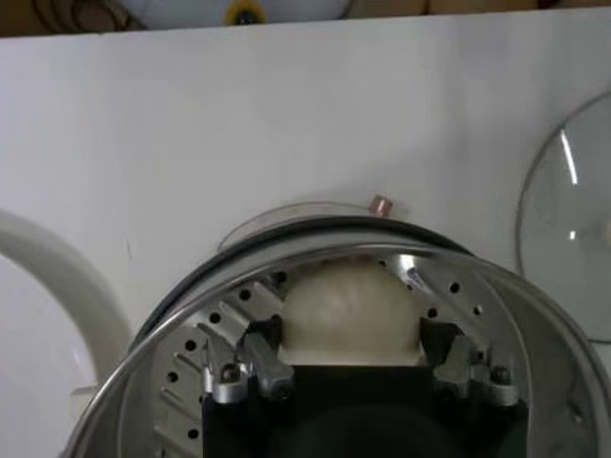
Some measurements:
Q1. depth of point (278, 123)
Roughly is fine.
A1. approximately 15 in

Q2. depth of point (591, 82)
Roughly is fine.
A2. approximately 16 in

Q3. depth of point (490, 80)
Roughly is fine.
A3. approximately 15 in

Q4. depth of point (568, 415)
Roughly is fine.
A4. approximately 10 in

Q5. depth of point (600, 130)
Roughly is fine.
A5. approximately 16 in

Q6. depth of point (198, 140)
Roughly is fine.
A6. approximately 15 in

